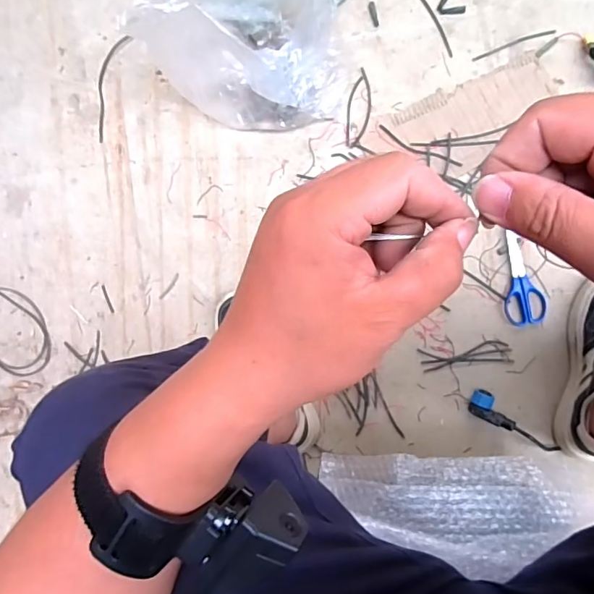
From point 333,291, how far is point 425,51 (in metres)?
0.729

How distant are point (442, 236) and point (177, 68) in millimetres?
652

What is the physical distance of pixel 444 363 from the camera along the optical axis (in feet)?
2.358

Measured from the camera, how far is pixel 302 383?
17.8cm

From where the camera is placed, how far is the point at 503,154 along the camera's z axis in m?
0.179

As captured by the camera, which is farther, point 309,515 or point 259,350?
point 309,515

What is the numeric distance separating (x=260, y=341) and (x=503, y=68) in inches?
29.56

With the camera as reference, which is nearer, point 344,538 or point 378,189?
point 378,189

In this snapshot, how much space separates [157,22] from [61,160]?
1.223ft

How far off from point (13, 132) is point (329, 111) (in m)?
0.581

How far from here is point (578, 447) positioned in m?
0.637

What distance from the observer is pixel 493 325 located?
703 millimetres

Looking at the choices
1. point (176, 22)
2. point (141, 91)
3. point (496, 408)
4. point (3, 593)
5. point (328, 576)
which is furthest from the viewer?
point (141, 91)

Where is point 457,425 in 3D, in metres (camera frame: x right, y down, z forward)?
(0.254, 0.204, 0.711)

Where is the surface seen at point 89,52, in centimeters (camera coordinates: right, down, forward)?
(-36.7, -43.3, 84.9)

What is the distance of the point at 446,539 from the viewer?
493 mm

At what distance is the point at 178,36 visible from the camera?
2.010 ft

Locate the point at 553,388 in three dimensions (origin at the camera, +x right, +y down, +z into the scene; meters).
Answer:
(0.396, 0.141, 0.693)

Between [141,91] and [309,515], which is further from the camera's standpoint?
[141,91]

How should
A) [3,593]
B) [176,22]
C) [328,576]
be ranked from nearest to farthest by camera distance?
1. [3,593]
2. [328,576]
3. [176,22]

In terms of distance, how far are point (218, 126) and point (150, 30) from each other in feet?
0.687

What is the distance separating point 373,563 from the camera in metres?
0.387

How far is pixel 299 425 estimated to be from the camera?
0.667 meters
